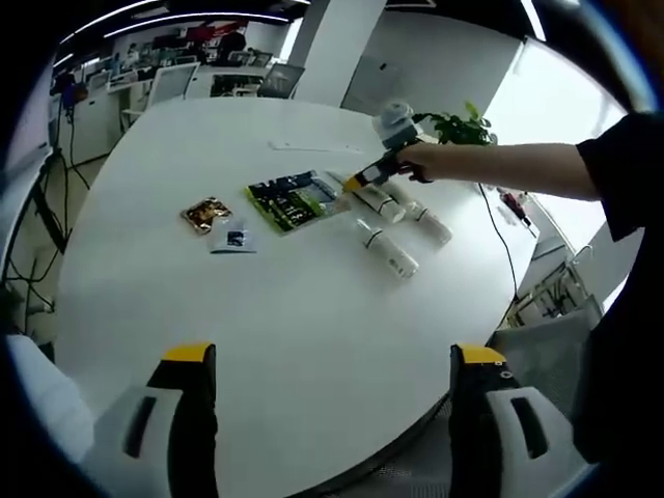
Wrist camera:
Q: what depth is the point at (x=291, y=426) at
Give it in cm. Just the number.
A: 14.9
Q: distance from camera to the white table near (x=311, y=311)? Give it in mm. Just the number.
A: 238
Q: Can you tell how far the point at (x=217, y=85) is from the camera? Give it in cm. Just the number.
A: 166.5
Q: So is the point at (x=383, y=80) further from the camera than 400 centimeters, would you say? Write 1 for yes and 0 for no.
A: 0
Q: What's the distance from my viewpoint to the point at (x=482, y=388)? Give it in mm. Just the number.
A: 60
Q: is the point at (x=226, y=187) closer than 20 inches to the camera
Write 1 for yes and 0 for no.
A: 1
